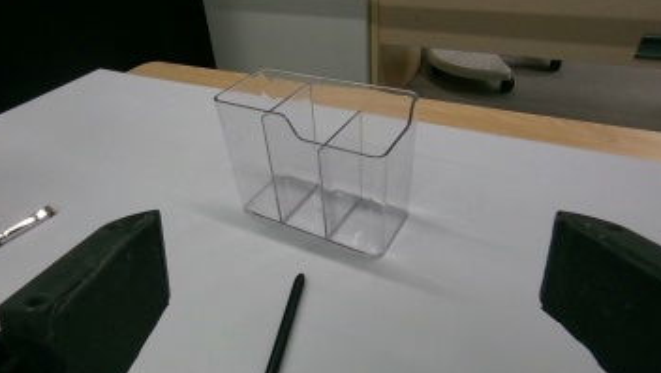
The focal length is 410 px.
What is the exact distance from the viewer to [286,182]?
287mm

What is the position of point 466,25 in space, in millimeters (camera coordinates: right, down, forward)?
(437, -520, 1346)

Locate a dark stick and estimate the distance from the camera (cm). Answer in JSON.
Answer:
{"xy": [276, 351], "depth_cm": 22.8}

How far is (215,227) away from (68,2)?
1391 millimetres

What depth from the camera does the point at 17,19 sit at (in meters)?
1.185

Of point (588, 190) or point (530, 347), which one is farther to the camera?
point (588, 190)

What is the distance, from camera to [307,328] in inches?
9.58

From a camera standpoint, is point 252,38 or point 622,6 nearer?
point 622,6

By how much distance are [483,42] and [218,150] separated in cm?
119.5

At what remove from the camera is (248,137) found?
11.06 inches

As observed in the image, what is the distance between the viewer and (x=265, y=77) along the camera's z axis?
0.313 metres

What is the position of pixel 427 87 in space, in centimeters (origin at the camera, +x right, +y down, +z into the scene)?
(43.6, -45.0, 188.0)

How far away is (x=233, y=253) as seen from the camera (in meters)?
0.298

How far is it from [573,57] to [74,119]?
4.366ft

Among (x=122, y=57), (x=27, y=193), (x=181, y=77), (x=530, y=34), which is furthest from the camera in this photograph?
(x=122, y=57)

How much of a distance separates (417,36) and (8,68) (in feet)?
4.260

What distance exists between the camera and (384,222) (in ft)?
0.870

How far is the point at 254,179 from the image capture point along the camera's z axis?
1.002 ft
